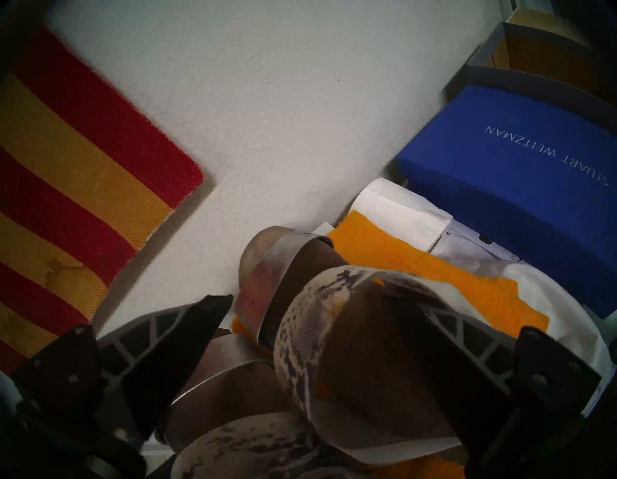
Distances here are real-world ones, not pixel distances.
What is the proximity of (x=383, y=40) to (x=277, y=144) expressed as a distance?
0.191 meters

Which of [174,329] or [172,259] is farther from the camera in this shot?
[172,259]

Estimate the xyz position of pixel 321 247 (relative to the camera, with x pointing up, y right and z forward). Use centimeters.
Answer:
(-0.7, 1.1, 17.5)

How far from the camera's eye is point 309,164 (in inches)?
11.45

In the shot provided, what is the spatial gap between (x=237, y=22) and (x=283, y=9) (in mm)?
47

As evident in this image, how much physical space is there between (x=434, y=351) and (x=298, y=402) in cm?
6.0

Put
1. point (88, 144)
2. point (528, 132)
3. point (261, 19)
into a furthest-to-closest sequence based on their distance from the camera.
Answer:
point (528, 132)
point (261, 19)
point (88, 144)

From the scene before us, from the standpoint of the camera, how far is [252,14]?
17.3 centimetres

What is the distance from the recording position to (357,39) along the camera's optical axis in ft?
0.780

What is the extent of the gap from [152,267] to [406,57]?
1.375 feet

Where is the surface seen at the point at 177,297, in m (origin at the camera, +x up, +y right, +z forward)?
(-0.074, -0.161, 0.278)

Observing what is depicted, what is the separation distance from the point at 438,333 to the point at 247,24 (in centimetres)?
26.0

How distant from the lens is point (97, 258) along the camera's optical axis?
0.190 metres

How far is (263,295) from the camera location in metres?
0.162

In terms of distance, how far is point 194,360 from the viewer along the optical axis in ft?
0.273

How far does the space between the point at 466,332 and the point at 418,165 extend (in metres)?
0.250

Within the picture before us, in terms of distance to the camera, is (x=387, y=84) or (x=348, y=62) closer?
(x=348, y=62)

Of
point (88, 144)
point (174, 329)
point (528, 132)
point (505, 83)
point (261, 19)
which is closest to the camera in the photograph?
point (174, 329)

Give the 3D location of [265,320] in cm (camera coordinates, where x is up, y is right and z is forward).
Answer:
(-5.5, -2.7, 15.5)

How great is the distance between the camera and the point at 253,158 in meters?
0.247

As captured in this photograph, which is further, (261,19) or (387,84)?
(387,84)

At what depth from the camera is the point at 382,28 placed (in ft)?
0.803

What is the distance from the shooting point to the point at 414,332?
0.280 feet
